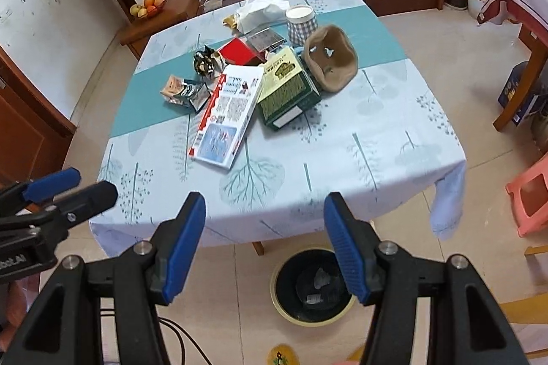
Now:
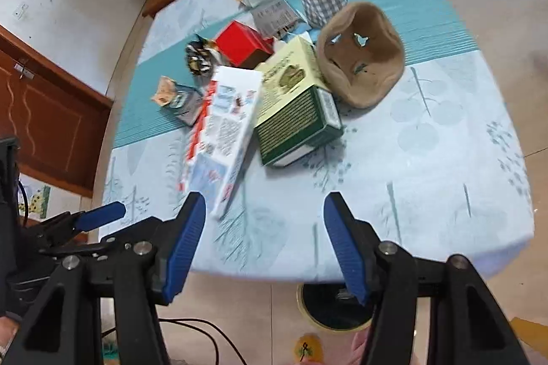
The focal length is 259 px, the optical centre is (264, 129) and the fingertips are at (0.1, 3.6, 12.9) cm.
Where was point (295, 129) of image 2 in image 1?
[289, 97]
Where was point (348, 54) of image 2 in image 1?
[320, 60]
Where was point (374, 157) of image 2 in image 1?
[341, 120]
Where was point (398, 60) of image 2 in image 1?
[354, 64]
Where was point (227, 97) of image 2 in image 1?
[235, 84]
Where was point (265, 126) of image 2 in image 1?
[266, 100]
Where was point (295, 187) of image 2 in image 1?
[288, 141]
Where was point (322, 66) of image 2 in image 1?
[306, 62]
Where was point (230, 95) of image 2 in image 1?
[237, 83]
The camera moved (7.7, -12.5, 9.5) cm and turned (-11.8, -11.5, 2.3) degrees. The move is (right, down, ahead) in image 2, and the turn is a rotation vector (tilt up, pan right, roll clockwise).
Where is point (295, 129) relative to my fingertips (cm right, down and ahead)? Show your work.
In image 1: (289, 97)
Lens distortion: small
Corrected for the turn = (289, 97) rotated by (11.8, 11.5, -2.3) degrees = (344, 36)
Shift in y = 36 - 129 = -93 px
Pixels from centre = 36 - 129 = -93 px
Depth = (focal length * move down - pixels from centre * move ahead) / shift = (259 * (-12.5) - (-93) * 9.5) / (-93) = (-3237.5 - (-883.5)) / (-93) = -2354 / (-93) = 25.3 cm
Right of the camera = (x - centre x) * depth / focal length = (295 - 264) * 25.3 / 259 = 3.0 cm
Down from the camera = (y - centre y) * depth / focal length = (129 - 129) * 25.3 / 259 = 0.0 cm
Offset = (right, down, depth) - fingertips = (3.0, 0.0, 25.3) - (0.1, 3.6, 12.9) = (2.9, -3.6, 12.4) cm
Is that point where the fingertips would close? no
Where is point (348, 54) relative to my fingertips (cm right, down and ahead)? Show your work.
In image 1: (320, 60)
Lens distortion: small
Corrected for the turn = (320, 60) rotated by (11.8, 11.5, -2.3) degrees = (381, -13)
Shift in y = -13 - 54 = -67 px
Pixels from centre = -13 - 129 = -142 px
Depth = (focal length * move down - pixels from centre * move ahead) / shift = (259 * (-12.5) - (-142) * 9.5) / (-67) = (-3237.5 - (-1349)) / (-67) = -1888.5 / (-67) = 28.2 cm
Right of the camera ≈ 9.8 cm
Down from the camera ≈ -8.8 cm
Offset = (right, down, depth) - fingertips = (9.8, -8.8, 28.2) - (0.1, 3.6, 12.9) = (9.7, -12.4, 15.3) cm
Is that point where the fingertips would close? no
